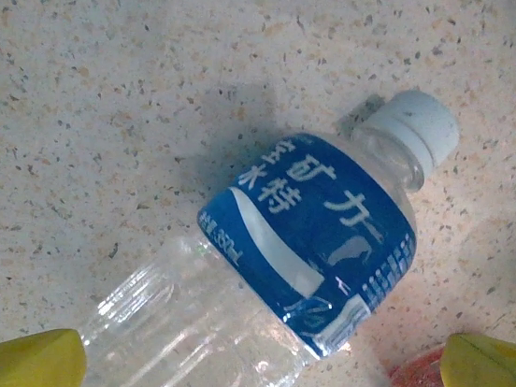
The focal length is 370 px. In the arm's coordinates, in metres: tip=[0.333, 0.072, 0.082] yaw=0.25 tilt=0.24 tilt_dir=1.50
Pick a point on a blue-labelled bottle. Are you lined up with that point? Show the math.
Blue-labelled bottle: pixel (295, 253)
Going straight down, the gripper lands at: (250, 254)
Offset right in the picture ≈ 0.011 m
Offset up in the picture ≈ 0.019 m
Picture right, in the arm's axes = (cos(yaw), sin(yaw)) = (cos(0.25), sin(0.25)) = (0.969, 0.247)
Picture up, in the arm's axes = (-sin(yaw), cos(yaw)) = (-0.247, 0.969)
Move = offset right · picture right + offset up · picture up = 0.011 · (0.969, 0.247) + 0.019 · (-0.247, 0.969) = (0.006, 0.021) m
New position = tip + move = (0.333, 0.072) + (0.006, 0.021) = (0.339, 0.093) m
Length of the move = √(0.006² + 0.021²) = 0.022 m
Lined up (within 0.02 m)? 0.022 ≥ 0.02, so no
